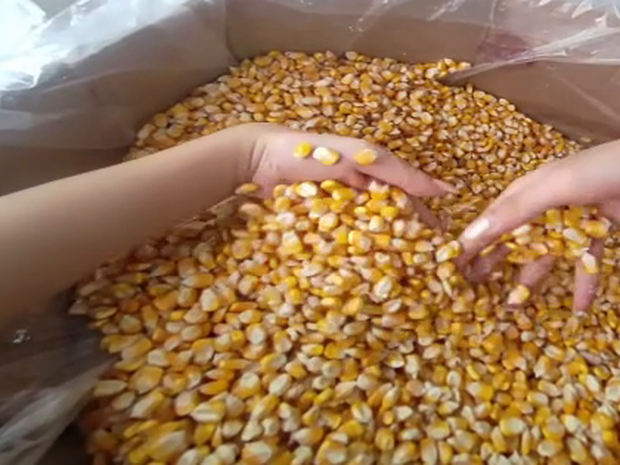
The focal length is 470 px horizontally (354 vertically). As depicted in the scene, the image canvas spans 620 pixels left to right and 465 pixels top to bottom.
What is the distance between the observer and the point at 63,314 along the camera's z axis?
0.285 meters

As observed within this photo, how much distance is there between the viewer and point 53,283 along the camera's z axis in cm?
25.9

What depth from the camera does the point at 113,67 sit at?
10.42 inches

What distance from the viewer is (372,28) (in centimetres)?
29.2

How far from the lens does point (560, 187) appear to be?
0.188m

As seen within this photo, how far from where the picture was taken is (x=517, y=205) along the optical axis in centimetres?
19.8

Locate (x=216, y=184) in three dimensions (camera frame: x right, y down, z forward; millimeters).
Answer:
(-44, -32, 255)

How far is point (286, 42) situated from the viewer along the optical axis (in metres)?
0.316

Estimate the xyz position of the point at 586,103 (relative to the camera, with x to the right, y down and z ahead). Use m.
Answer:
(0.220, -0.127, 0.320)

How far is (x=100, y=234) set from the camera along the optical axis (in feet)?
0.812

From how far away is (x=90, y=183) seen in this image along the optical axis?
0.772 ft

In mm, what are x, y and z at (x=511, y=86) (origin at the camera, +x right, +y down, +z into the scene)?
(169, -158, 353)
